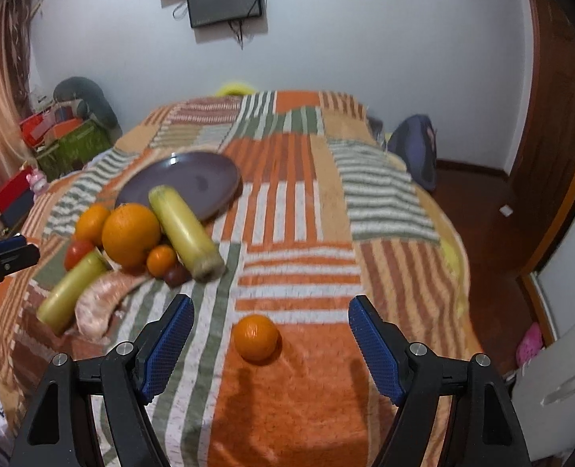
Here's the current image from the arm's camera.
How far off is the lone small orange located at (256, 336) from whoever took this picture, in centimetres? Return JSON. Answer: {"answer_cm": 16.6}
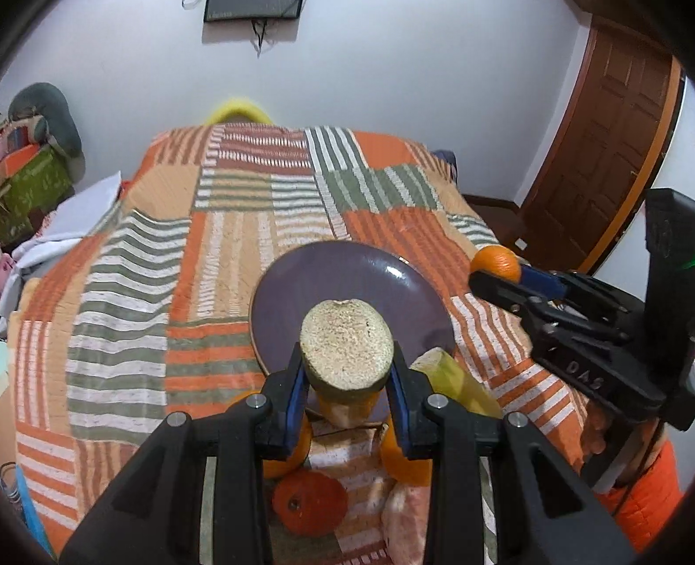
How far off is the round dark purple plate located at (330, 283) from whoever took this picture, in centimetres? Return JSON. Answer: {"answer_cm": 27.5}
